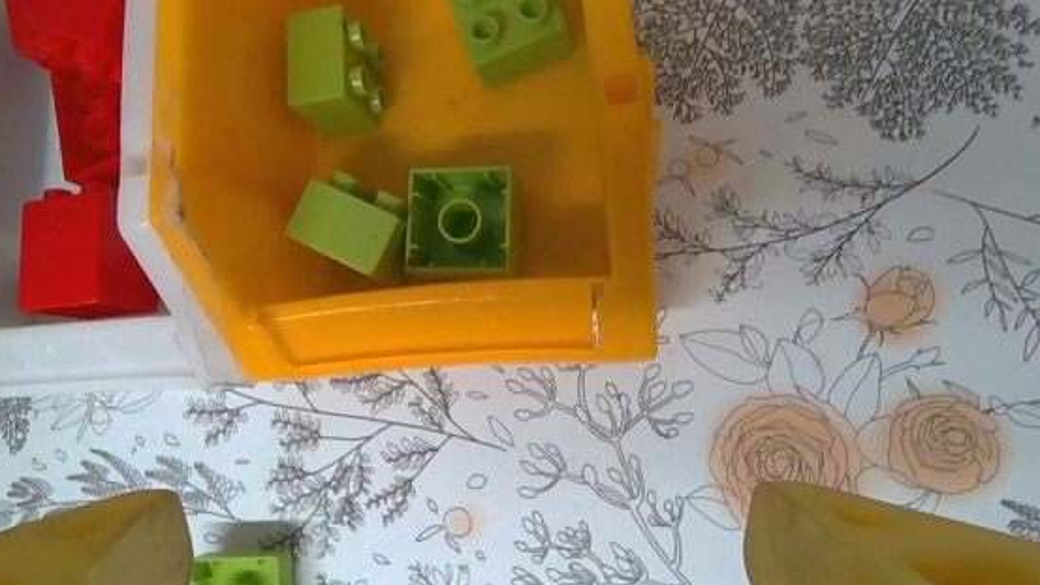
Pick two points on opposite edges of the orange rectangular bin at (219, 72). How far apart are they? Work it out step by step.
Physical size: about 12.5 cm
Edges: (155, 84), (653, 84)
Size in pixels = 653 - 155 = 498 px
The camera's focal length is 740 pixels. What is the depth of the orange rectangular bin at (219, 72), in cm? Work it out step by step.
Distance = focal length * physical size / size in pixels = 740 * 12.5 / 498 = 18.6 cm
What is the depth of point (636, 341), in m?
0.189
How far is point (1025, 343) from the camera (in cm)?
19.6
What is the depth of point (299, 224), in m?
0.219
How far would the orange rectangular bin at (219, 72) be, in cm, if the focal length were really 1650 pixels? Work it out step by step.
Distance = focal length * physical size / size in pixels = 1650 * 12.5 / 498 = 41.4 cm
